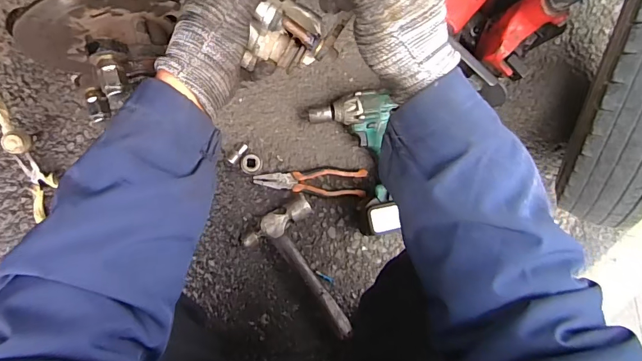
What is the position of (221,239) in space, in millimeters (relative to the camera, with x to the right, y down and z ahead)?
(-173, 103, 696)

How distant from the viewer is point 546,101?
0.806 meters

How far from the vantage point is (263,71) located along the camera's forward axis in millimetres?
361

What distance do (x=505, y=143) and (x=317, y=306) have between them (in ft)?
1.686

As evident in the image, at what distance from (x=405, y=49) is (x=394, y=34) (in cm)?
1.3

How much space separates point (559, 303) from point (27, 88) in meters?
0.782

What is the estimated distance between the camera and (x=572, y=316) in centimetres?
26.5

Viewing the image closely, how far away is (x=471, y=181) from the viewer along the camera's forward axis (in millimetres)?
270

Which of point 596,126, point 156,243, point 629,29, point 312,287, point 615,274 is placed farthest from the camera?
point 615,274

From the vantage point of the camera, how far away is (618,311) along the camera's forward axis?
1065 millimetres

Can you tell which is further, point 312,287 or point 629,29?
point 312,287

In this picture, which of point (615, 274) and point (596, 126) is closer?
point (596, 126)

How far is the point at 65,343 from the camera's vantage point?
9.26 inches

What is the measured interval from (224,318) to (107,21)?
20.33 inches

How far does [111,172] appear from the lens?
0.266 metres

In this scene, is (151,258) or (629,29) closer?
(151,258)

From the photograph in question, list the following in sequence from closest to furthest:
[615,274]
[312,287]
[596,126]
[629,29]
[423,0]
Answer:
[423,0] → [629,29] → [596,126] → [312,287] → [615,274]

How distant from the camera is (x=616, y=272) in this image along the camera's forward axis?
1.037 meters

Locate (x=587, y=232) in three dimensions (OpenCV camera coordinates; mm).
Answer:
(551, 108, 830)

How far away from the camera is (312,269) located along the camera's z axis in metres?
0.718

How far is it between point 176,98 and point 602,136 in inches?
17.93

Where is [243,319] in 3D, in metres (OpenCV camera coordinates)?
(-0.136, 0.244, 0.703)

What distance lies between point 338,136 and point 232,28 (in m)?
0.454
